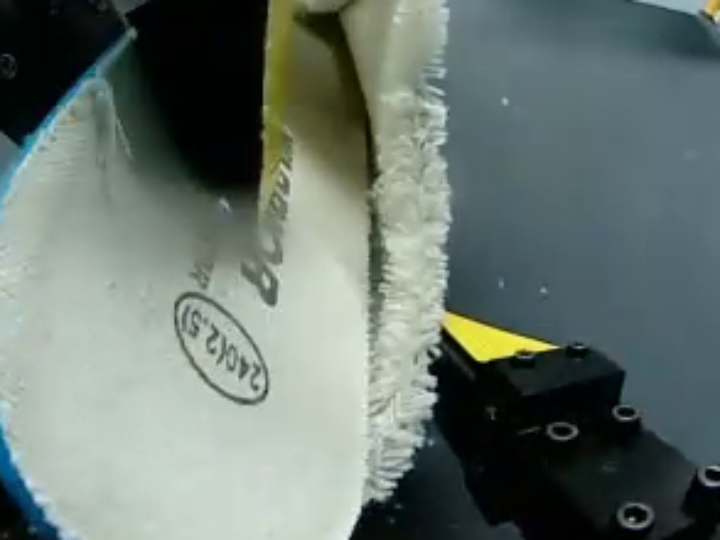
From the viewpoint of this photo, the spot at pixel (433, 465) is 13cm away.
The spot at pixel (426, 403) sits 9cm from the camera.
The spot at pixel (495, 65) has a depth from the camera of 24cm.
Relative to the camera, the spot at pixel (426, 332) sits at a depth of 9cm.
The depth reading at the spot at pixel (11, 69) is 6cm.
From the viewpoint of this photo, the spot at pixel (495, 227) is 18cm away.
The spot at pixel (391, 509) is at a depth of 12cm.
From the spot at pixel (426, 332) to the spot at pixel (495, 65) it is 19cm.
